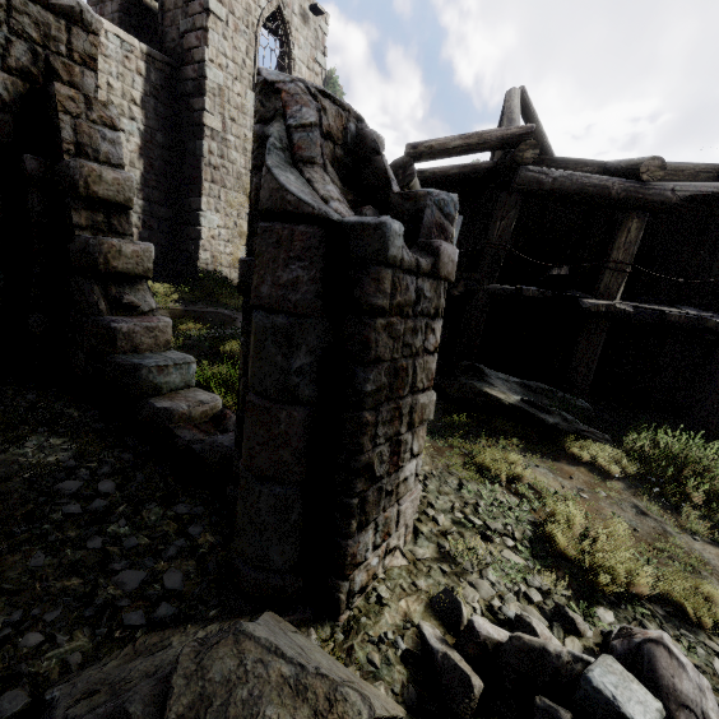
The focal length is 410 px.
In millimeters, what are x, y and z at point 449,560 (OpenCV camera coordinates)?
(878, 1974, 4013)

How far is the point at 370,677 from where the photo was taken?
281 cm

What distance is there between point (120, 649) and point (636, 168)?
32.9 ft

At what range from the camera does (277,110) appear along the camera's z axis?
2984mm

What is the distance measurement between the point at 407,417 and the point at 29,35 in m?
6.84

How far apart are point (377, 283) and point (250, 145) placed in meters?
13.6

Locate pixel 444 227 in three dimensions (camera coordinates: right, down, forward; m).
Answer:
(0.73, -1.15, 3.58)

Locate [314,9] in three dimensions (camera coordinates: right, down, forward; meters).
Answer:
(-1.71, -13.04, 15.30)

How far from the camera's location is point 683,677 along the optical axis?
2738 millimetres

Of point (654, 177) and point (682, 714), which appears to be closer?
point (682, 714)

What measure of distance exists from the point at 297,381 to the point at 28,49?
243 inches

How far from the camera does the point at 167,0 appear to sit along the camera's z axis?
12.3 metres

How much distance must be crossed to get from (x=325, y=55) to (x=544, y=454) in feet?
57.6

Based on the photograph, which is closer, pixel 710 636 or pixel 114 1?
pixel 710 636

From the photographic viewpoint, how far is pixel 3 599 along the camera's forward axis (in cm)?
275

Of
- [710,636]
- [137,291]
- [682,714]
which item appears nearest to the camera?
[682,714]

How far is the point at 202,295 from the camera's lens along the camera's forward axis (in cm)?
1199

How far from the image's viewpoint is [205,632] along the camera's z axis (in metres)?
2.76

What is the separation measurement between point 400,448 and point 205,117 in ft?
41.5

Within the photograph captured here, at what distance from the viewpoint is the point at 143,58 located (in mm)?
11466

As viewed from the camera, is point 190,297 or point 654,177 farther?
point 190,297

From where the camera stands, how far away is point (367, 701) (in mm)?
2078

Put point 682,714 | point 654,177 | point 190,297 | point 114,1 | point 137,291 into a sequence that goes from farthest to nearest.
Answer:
point 114,1
point 190,297
point 654,177
point 137,291
point 682,714
